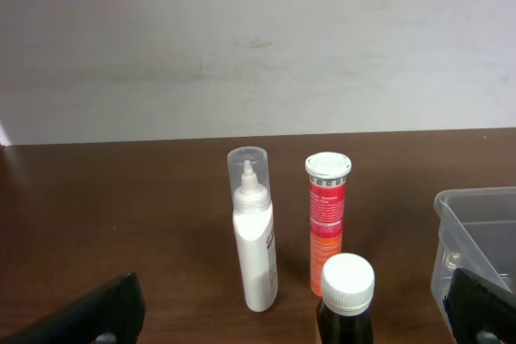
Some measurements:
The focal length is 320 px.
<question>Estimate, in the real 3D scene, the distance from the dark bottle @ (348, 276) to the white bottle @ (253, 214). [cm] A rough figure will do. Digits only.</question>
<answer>10</answer>
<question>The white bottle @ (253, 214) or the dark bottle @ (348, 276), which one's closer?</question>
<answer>dark bottle</answer>
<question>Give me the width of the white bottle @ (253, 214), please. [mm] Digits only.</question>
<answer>29</answer>
